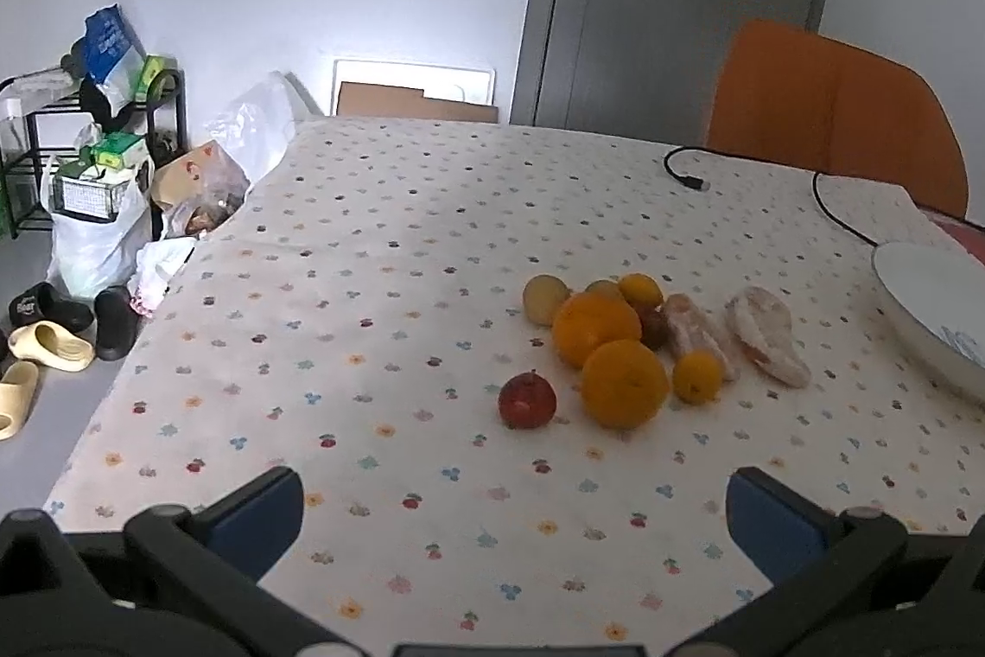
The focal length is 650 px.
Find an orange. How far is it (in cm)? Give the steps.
Position in the image: (623, 376)
Opposite edges: (591, 416), (654, 353)
Apparent size = sqrt((654 - 591)**2 + (416 - 353)**2) = 89 px
Actual size ~ 3.9 cm
Distance = focal length * actual size / apparent size = 650 * 3.9 / 89 = 28.5 cm
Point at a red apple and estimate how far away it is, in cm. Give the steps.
Position in the image: (527, 404)
Opposite edges: (498, 400), (556, 400)
Apparent size = 556 - 498 = 58 px
Actual size ~ 2.5 cm
Distance = focal length * actual size / apparent size = 650 * 2.5 / 58 = 28.0 cm
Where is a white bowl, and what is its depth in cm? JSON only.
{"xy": [964, 322], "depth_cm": 42.6}
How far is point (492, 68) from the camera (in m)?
1.715
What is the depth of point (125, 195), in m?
1.355
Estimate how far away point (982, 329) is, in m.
0.421
